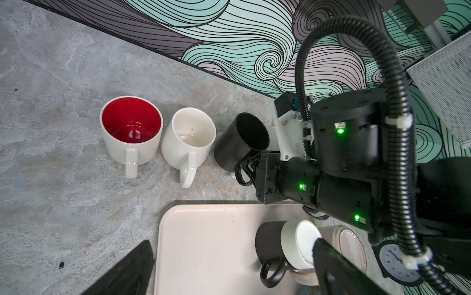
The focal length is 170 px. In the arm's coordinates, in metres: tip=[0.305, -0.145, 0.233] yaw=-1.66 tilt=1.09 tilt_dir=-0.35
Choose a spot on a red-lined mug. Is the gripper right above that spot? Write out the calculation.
Red-lined mug: at (131, 128)
Where the gripper would land: (167, 258)
Offset right in the picture ≈ -0.105 m
Offset up in the picture ≈ 0.191 m
Picture right, in the arm's axes = (cos(yaw), sin(yaw)) = (cos(-1.66), sin(-1.66)) = (-0.089, -0.996)
Picture up, in the arm's axes = (-sin(yaw), cos(yaw)) = (0.996, -0.089)
Move = offset right * picture right + offset up * picture up = -0.105 * (-0.089, -0.996) + 0.191 * (0.996, -0.089) = (0.200, 0.088) m
Goal = tip + move = (0.305, -0.145) + (0.200, 0.088) = (0.505, -0.057) m
Distance to move = sqrt(0.200^2 + 0.088^2) = 0.219 m
Lined up (within 0.02 m)? 0.219 >= 0.02, so no
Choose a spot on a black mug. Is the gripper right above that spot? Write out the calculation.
Black mug: at (239, 142)
Where the gripper would land: (167, 258)
Offset right in the picture ≈ 0.074 m
Offset up in the picture ≈ 0.162 m
Picture right, in the arm's axes = (cos(yaw), sin(yaw)) = (cos(-1.66), sin(-1.66)) = (-0.089, -0.996)
Picture up, in the arm's axes = (-sin(yaw), cos(yaw)) = (0.996, -0.089)
Move = offset right * picture right + offset up * picture up = 0.074 * (-0.089, -0.996) + 0.162 * (0.996, -0.089) = (0.155, -0.088) m
Goal = tip + move = (0.305, -0.145) + (0.155, -0.088) = (0.460, -0.233) m
Distance to move = sqrt(0.155^2 + (-0.088)^2) = 0.178 m
Lined up (within 0.02 m)? 0.178 >= 0.02, so no
